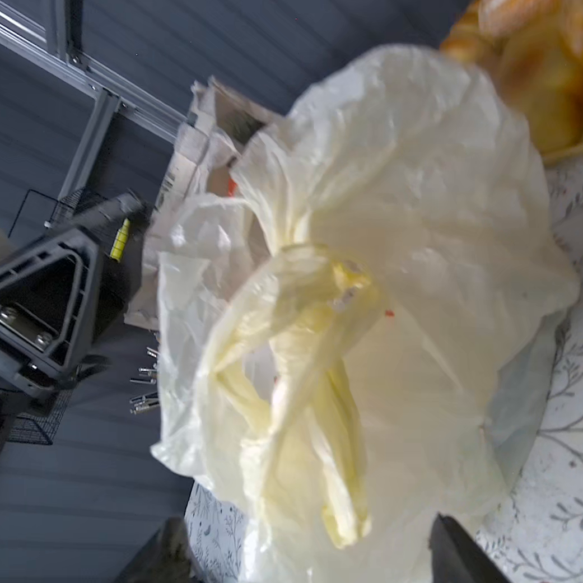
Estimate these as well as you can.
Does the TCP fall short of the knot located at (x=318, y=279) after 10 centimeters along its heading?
nope
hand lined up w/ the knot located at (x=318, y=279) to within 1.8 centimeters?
nope
